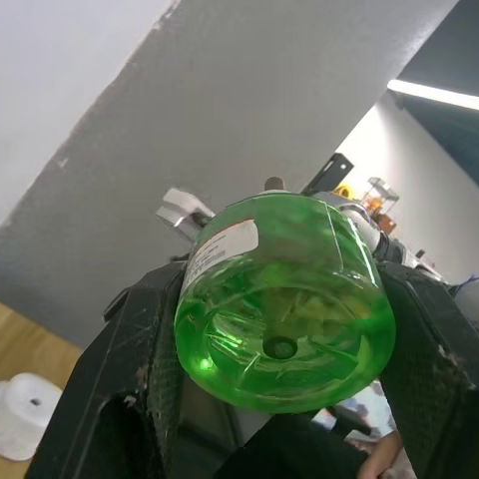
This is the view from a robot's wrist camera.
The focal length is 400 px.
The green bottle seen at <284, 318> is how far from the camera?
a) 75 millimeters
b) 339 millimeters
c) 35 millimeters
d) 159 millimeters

a) 75 millimeters

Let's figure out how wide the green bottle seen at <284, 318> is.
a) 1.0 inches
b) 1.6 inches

b) 1.6 inches

